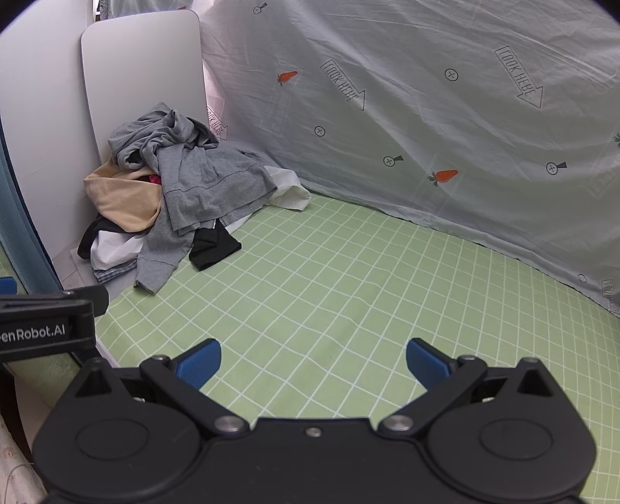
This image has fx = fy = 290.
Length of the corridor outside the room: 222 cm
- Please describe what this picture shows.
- A black gripper with blue pads is positioned over a green checked sheet, with a heap of clothes at the far left and a grey patterned cloth hanging behind.
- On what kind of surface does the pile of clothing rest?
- A green checked sheet
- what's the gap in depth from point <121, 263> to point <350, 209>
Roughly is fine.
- 18 centimeters
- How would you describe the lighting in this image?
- The scene is lit with soft, fairly even light.
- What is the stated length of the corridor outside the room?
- 222 cm
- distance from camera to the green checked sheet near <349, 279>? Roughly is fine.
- 52 centimeters
